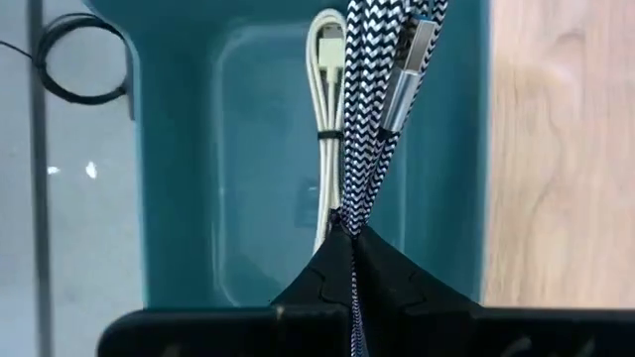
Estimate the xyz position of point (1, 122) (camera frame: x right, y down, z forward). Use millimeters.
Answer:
(-1242, -231, 1242)

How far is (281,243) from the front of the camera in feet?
0.609

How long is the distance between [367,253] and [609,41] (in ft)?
0.559

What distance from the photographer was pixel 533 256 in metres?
0.168

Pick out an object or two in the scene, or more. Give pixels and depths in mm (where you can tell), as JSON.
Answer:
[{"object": "small teal plastic bin", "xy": [198, 158], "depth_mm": 181}, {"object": "bundled white cable", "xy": [325, 129]}, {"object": "silver metal plug", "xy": [401, 97], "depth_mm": 84}]

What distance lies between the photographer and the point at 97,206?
3.909 ft

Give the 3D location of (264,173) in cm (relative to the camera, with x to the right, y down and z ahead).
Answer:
(-3.2, -0.5, 18.5)

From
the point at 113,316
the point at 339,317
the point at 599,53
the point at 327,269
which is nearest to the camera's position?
the point at 339,317

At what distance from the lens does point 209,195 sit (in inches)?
7.34

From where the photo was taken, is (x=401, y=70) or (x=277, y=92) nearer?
(x=401, y=70)

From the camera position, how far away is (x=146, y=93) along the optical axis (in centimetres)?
15.1

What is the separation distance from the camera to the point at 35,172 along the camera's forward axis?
1232 millimetres

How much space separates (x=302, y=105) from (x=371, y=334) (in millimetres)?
127

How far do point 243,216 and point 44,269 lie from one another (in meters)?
1.542

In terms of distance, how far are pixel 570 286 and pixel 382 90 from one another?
0.529ft

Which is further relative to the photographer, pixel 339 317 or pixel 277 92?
pixel 277 92

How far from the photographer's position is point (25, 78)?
3.958ft

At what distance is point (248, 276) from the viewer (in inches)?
7.48
